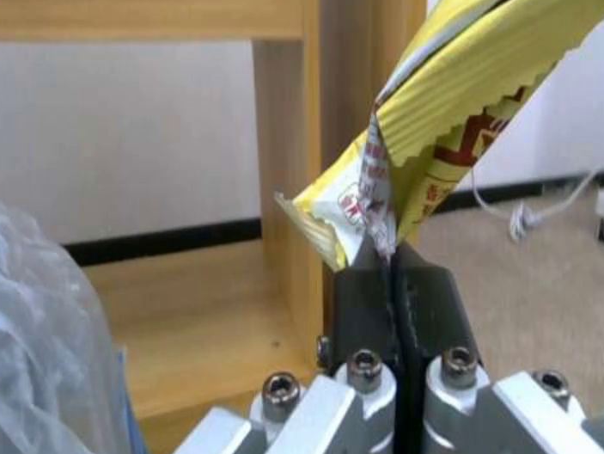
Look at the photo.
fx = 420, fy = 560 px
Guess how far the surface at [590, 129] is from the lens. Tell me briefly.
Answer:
About 130.9cm.
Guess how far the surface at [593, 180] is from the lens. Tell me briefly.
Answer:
About 138.0cm.
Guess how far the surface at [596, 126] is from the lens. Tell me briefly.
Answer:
About 131.1cm.
